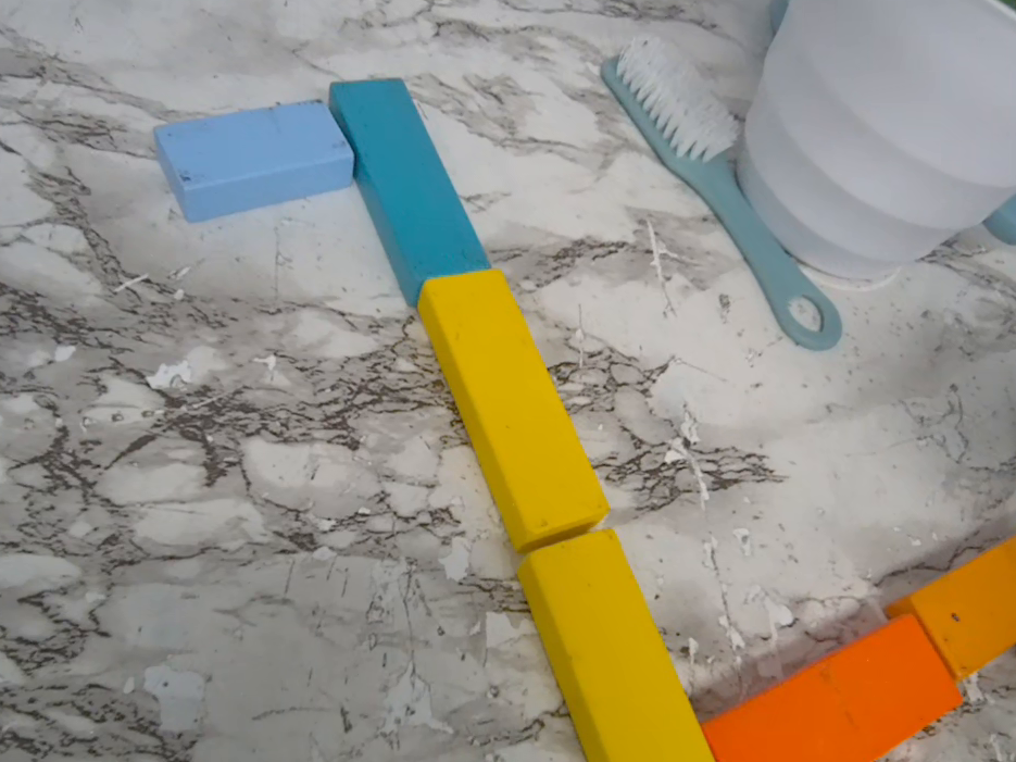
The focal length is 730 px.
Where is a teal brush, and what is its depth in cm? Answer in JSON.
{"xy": [652, 75], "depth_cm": 33.0}
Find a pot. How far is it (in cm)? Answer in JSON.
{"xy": [927, 102], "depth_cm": 23.9}
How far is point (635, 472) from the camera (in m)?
0.252
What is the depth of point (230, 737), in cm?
18.5
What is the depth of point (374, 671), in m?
0.201
